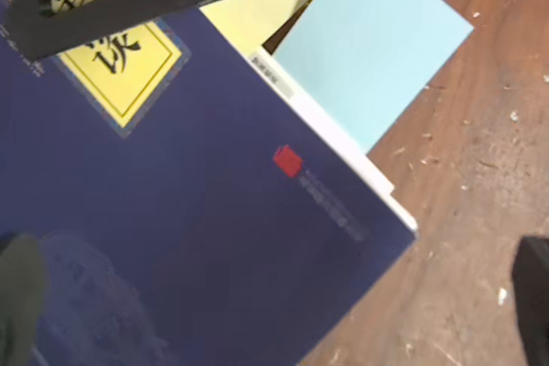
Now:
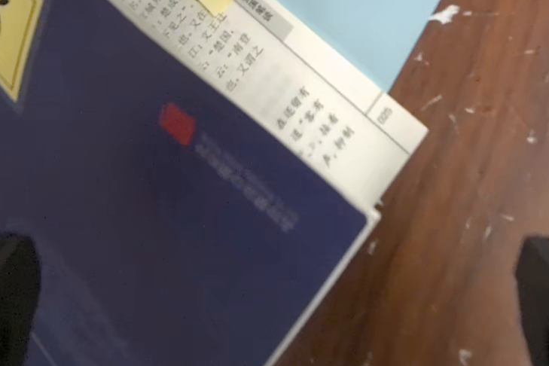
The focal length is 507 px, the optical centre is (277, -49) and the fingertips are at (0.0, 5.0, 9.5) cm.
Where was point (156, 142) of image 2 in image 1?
[261, 173]
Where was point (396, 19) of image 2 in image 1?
[385, 93]
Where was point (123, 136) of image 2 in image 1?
[229, 166]
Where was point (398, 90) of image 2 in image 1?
[378, 144]
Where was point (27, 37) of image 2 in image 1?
[155, 78]
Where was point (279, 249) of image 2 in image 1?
[343, 256]
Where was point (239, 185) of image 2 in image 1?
[327, 208]
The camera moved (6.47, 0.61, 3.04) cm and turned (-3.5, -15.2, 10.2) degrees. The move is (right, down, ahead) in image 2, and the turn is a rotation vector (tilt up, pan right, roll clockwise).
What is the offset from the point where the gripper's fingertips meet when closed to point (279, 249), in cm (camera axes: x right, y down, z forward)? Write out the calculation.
In image 1: (343, 256)
Lens distortion: small
With the camera's turn undone = (343, 256) rotated by (3.5, 15.2, -10.2) degrees = (538, 210)
Shift in x = 538 - 279 = 259 px
Pixels from centre = 538 - 277 = 261 px
Depth = (focal length * move right - pixels from centre * move ahead) / shift = (507 * 6.47 - 261 * 3.04) / 259 = (3280.29 - 793.44) / 259 = 2486.85 / 259 = 9.6 cm
Right of the camera ≈ 0.0 cm
Down from the camera ≈ 5.3 cm
Offset = (right, down, depth) - fingertips = (0.0, 5.3, 9.6) - (0.0, 5.0, 9.5) = (0.0, 0.3, 0.1) cm
Between the fingers? yes
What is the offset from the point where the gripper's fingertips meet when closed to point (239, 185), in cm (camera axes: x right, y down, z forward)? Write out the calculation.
In image 1: (327, 208)
Lens distortion: small
With the camera's turn undone = (327, 208) rotated by (3.5, 15.2, -10.2) degrees = (511, 162)
Shift in x = 511 - 239 = 272 px
Pixels from centre = 511 - 277 = 234 px
Depth = (focal length * move right - pixels from centre * move ahead) / shift = (507 * 6.47 - 234 * 3.04) / 272 = (3280.29 - 711.36) / 272 = 2568.93 / 272 = 9.4 cm
Right of the camera ≈ -0.7 cm
Down from the camera ≈ 4.1 cm
Offset = (right, down, depth) - fingertips = (-0.7, 4.1, 9.4) - (0.0, 5.0, 9.5) = (-0.7, -0.9, -0.1) cm
Between the fingers? yes
